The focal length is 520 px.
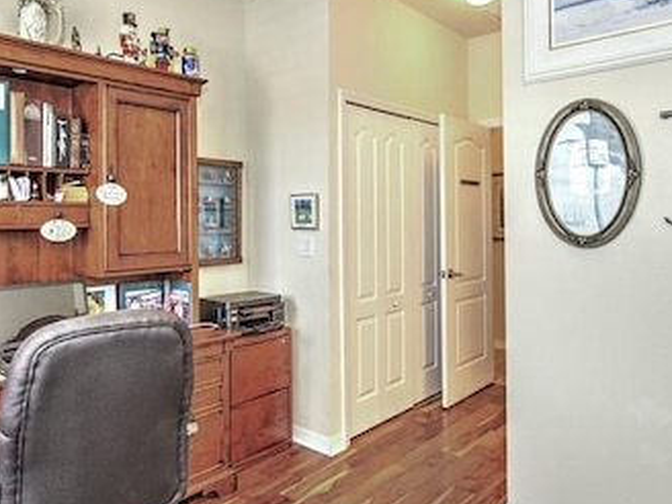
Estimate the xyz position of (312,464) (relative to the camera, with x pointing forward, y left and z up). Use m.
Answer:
(2.99, 0.14, -1.17)

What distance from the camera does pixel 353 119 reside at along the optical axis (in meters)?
3.18

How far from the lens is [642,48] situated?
6.37ft

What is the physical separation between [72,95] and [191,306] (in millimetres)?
1221

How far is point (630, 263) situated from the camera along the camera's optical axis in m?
2.05

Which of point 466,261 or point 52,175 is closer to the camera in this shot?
point 52,175

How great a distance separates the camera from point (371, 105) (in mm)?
3290

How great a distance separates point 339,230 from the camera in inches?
122

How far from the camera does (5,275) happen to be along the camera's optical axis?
234cm

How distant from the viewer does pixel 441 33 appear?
4.07m

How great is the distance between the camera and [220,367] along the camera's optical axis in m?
2.68

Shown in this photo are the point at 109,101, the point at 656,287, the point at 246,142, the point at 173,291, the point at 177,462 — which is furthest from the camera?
the point at 246,142

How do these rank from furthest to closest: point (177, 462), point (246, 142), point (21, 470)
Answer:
point (246, 142) → point (177, 462) → point (21, 470)

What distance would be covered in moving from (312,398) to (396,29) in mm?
2538

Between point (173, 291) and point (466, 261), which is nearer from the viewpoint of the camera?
point (173, 291)

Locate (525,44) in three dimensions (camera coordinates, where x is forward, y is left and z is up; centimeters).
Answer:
(224, -84, 93)

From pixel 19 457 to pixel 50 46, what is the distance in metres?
1.65

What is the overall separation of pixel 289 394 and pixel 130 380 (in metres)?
1.76

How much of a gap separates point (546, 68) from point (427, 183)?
1.74m

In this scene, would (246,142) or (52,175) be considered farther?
(246,142)

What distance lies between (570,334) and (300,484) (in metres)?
1.54

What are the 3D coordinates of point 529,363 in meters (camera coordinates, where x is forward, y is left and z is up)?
(2.34, -0.85, -0.48)

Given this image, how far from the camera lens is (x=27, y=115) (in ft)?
7.28
